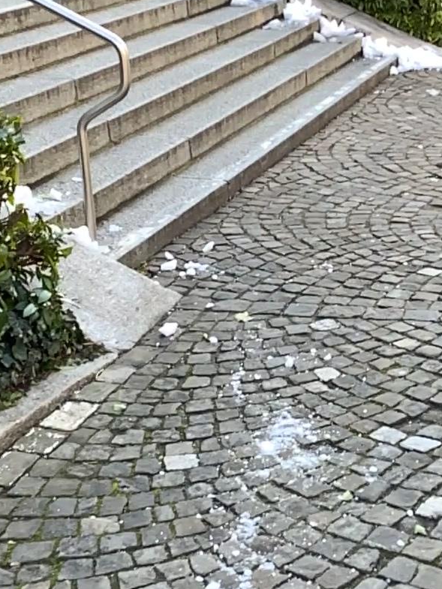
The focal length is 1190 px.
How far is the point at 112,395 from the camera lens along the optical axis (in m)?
3.99

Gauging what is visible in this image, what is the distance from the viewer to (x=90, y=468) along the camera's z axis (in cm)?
351

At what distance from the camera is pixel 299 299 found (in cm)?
476

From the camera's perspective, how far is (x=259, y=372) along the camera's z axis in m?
4.11

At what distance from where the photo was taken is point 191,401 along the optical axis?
3.92 metres

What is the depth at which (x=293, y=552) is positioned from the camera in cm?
298

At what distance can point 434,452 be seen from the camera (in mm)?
3453

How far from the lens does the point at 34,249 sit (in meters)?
4.11
